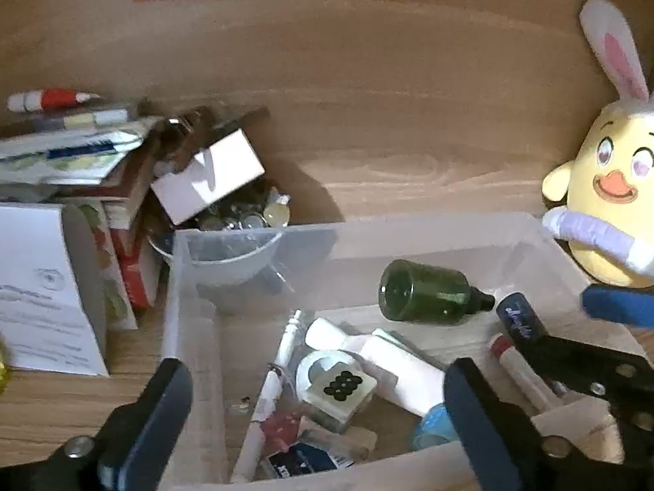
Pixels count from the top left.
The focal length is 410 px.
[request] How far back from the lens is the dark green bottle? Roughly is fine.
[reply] roughly 26 centimeters
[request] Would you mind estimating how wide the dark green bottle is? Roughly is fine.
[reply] roughly 4 centimeters
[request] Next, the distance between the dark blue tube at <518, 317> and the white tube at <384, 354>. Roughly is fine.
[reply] roughly 11 centimeters
